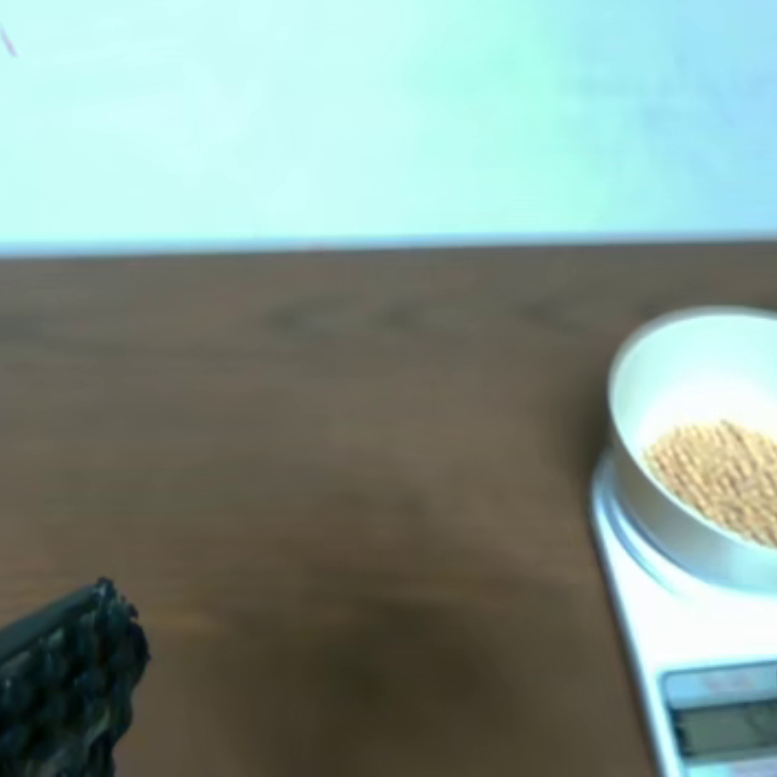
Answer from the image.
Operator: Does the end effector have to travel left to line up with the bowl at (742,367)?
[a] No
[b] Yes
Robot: a
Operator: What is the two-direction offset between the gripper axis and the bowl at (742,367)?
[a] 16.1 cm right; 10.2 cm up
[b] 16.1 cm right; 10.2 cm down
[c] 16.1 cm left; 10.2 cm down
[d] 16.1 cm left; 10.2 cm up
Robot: b
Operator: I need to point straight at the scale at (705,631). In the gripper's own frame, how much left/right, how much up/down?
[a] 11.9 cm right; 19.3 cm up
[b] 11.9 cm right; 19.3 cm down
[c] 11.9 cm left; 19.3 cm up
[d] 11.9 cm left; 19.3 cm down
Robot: b
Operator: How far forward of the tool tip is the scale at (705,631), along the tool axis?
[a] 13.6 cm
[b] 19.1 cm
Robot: b
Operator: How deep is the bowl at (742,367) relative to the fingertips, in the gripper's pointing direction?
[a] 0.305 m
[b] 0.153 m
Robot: a
